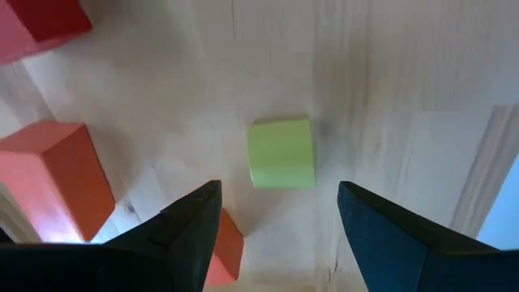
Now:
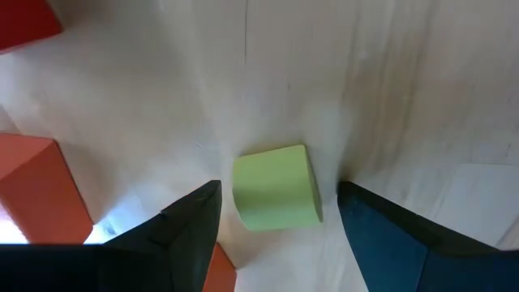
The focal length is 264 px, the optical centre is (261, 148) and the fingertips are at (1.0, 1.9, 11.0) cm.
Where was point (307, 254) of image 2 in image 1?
[307, 217]
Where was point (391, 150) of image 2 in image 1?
[360, 108]
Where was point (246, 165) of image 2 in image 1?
[256, 133]
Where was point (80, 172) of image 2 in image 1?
[105, 152]
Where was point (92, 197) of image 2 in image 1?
[114, 176]
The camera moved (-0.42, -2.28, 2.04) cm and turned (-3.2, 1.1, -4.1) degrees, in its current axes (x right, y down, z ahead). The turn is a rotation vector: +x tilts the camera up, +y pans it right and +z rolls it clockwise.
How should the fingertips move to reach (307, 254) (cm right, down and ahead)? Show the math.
In image 1: (307, 217)
Lens distortion: small
Corrected for the turn = (307, 217) rotated by (3.2, -1.1, 4.1) degrees = (297, 204)
Parallax in y = 204 - 254 = -50 px
Pixels from centre = 204 - 148 = 56 px
Depth = (focal length × move down - pixels from centre × move ahead) / parallax = (264 × (-2.28) - 56 × 2.04) / (-50) = (-601.92 - 114.24) / (-50) = -716.16 / (-50) = 14.3 cm
Right of the camera = (x - centre x) × depth / focal length = (307 - 261) × 14.3 / 264 = 2.5 cm
Down from the camera = (y - centre y) × depth / focal length = (254 - 148) × 14.3 / 264 = 5.7 cm
From the fingertips = (right, down, depth) - fingertips = (2.5, 5.7, 14.3) - (1.0, 1.9, 11.0) = (1.5, 3.8, 3.3) cm
Between the fingers? no
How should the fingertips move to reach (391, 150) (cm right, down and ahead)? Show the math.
In image 1: (360, 108)
Lens distortion: small
Corrected for the turn = (360, 108) rotated by (3.2, -1.1, 4.1) degrees = (358, 100)
Parallax in y = 100 - 150 = -50 px
Pixels from centre = 100 - 148 = -48 px
Depth = (focal length × move down - pixels from centre × move ahead) / parallax = (264 × (-2.28) - (-48) × 2.04) / (-50) = (-601.92 - (-97.92)) / (-50) = -504 / (-50) = 10.1 cm
Right of the camera = (x - centre x) × depth / focal length = (391 - 261) × 10.1 / 264 = 5.0 cm
Down from the camera = (y - centre y) × depth / focal length = (150 - 148) × 10.1 / 264 = 0.1 cm
From the fingertips = (right, down, depth) - fingertips = (5.0, 0.1, 10.1) - (1.0, 1.9, 11.0) = (4.0, -1.8, -0.9) cm
Between the fingers? no
